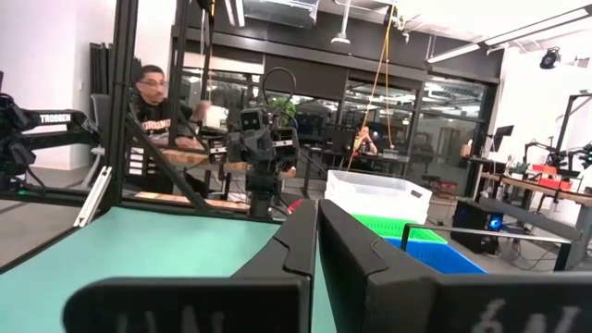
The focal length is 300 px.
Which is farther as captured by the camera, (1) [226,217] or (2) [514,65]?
(2) [514,65]

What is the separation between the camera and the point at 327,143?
402.4cm

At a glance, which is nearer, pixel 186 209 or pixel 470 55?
pixel 186 209

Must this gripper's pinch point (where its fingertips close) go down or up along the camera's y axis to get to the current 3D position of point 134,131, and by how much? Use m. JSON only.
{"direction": "up", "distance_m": 0.097}

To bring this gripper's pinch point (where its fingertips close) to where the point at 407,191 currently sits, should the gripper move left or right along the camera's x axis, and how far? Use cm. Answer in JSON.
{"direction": "right", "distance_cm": 24.7}

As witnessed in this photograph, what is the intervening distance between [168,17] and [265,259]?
431.1 centimetres

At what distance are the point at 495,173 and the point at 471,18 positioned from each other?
2.027 metres

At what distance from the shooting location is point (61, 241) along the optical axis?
523 millimetres

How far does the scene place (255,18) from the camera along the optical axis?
13.438 feet

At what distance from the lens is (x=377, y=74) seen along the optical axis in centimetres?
434.5

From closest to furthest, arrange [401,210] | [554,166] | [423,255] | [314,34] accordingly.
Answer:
1. [423,255]
2. [401,210]
3. [554,166]
4. [314,34]

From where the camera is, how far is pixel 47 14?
303.9 cm

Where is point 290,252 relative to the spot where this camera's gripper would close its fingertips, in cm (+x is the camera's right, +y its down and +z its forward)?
(-1.2, 0.1, -4.1)

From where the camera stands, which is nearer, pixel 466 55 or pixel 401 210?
pixel 401 210

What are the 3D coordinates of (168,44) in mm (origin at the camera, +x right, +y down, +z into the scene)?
(-1568, -1482, 3676)

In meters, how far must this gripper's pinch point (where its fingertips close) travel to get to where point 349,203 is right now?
0.480

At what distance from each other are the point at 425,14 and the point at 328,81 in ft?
4.964

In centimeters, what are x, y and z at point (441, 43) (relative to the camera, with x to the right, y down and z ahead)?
(218.2, -184.1, 452.7)

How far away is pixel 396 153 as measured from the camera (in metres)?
4.510

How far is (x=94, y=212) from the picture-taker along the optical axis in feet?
2.079

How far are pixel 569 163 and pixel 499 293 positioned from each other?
3.552 meters

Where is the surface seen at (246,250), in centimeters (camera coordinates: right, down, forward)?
(-10.1, 16.9, 60.7)

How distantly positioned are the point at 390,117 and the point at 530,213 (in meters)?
2.182

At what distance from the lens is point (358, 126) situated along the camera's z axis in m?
4.452

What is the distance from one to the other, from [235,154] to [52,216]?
0.436 m

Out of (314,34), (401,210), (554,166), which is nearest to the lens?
(401,210)

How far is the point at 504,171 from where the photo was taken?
10.649 ft
